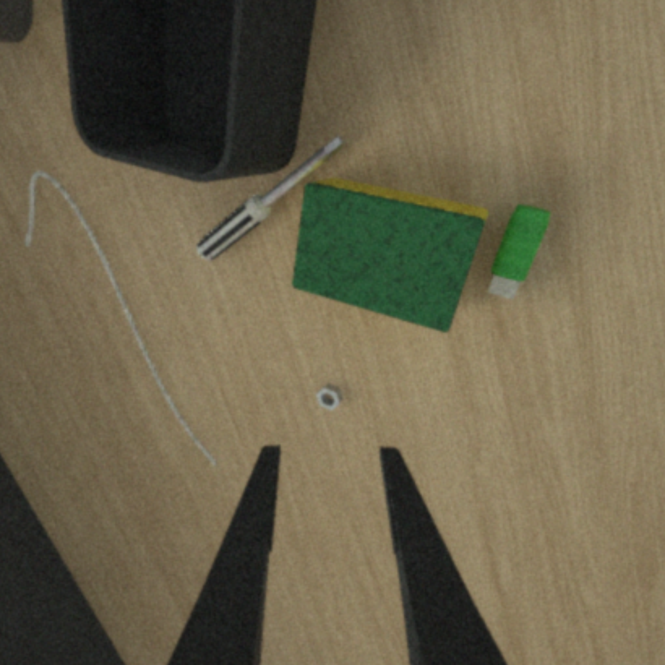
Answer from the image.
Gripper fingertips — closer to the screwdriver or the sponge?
the sponge

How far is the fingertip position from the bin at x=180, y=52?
around 10.1 in

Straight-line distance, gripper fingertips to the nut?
around 6.3 in

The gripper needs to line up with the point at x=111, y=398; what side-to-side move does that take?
left: 8.2 in

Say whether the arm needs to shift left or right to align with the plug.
right

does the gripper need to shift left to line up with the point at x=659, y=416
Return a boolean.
false

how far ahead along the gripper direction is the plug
around 4.3 in

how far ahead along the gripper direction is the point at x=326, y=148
around 6.2 in

